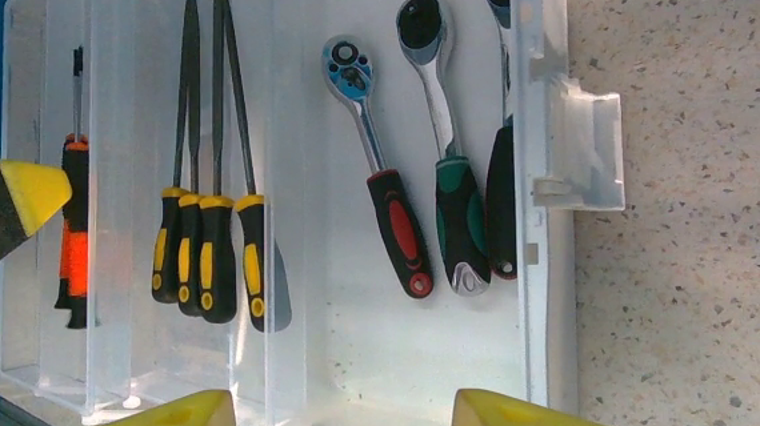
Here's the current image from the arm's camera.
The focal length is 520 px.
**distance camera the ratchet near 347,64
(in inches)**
11.3 in

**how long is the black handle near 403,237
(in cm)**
6.7 cm

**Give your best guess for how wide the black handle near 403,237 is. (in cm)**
2.0 cm

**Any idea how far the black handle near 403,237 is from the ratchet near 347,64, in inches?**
4.0 in

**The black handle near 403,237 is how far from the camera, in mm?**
262 mm

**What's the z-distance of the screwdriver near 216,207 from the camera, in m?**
0.250 m

